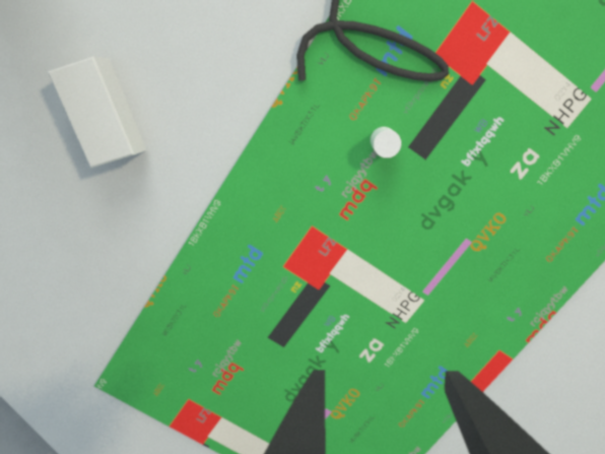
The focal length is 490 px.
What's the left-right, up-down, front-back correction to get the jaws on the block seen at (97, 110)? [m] left: 0.169 metres / up: 0.080 metres / forward: 0.206 metres
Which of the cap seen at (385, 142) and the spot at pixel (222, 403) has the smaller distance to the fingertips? the cap seen at (385, 142)
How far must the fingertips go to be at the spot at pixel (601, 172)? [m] 0.301 metres
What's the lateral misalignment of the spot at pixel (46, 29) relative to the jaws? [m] left: 0.209 metres
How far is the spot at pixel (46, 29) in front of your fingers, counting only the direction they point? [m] 0.229 metres
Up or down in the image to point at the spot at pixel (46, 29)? up
